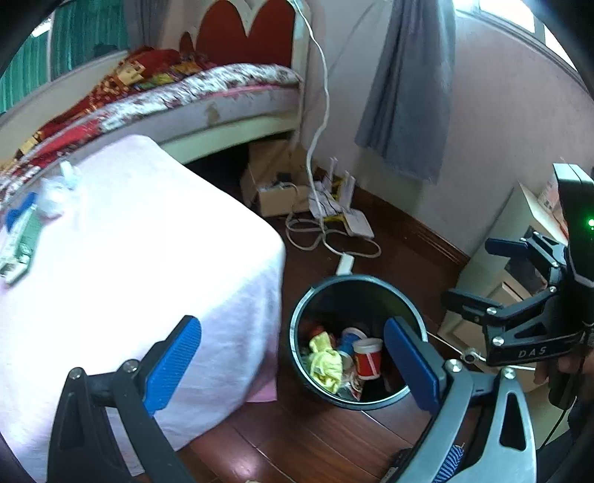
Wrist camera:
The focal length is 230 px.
How far back is the spot at (336, 117) relative to the spot at (305, 353), as seen by the camera?
35.2 centimetres
Find the depth of the spot at (368, 304).
44.5 centimetres
Not the pixel distance, the real one: how far is the spot at (117, 255) from the spot at (200, 182)?
12.4 centimetres
